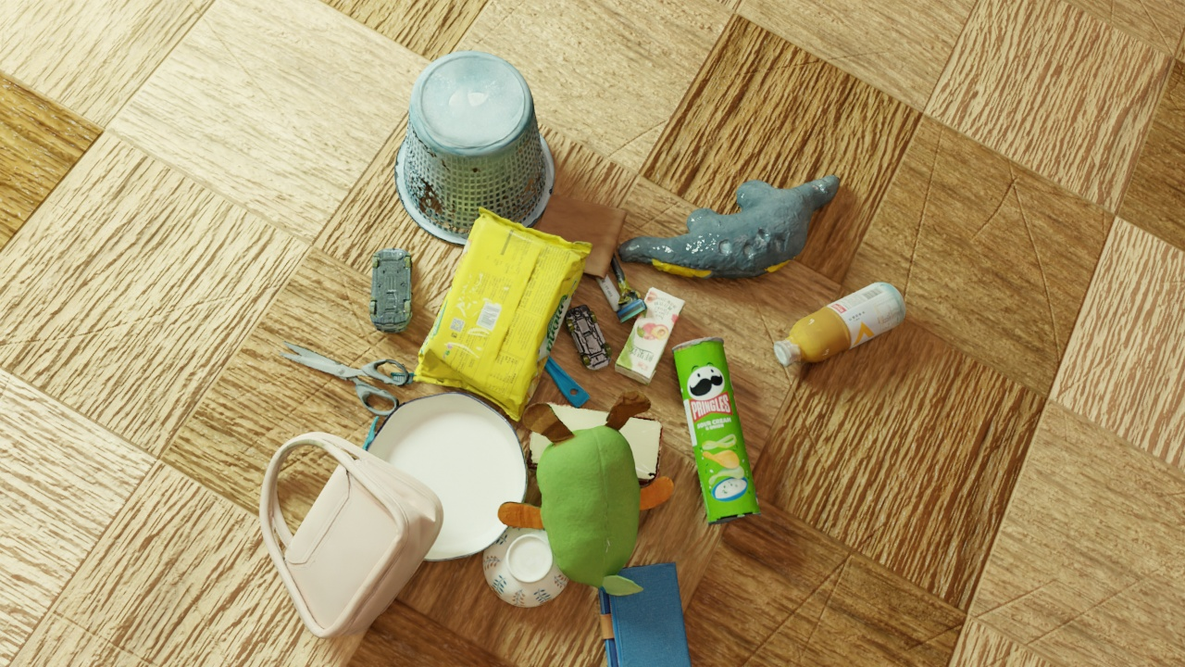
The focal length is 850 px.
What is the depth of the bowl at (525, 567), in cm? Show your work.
Edge pixels: (507, 528), (543, 604)
True size across the view ≈ 10.3 cm
Size in the image = √((543 - 507)² + (604 - 528)²) = 84 px
Depth = focal length · true size / size in the image = 850 · 10.3 / 84 = 104.2 cm
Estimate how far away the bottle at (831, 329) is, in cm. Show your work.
Edge pixels: (776, 357), (902, 296)
True size across the view ≈ 19.3 cm
Size in the image = √((902 - 776)² + (357 - 296)²) = 140 px
Depth = focal length · true size / size in the image = 850 · 19.3 / 140 = 117.2 cm
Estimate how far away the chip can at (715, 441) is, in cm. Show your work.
Edge pixels: (698, 338), (735, 517)
True size across the view ≈ 23.9 cm
Size in the image = √((735 - 698)² + (517 - 338)²) = 183 px
Depth = focal length · true size / size in the image = 850 · 23.9 / 183 = 111.0 cm
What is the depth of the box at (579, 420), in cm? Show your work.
Edge pixels: (529, 434), (659, 457)
True size across the view ≈ 16.8 cm
Size in the image = √((659 - 529)² + (457 - 434)²) = 132 px
Depth = focal length · true size / size in the image = 850 · 16.8 / 132 = 108.2 cm
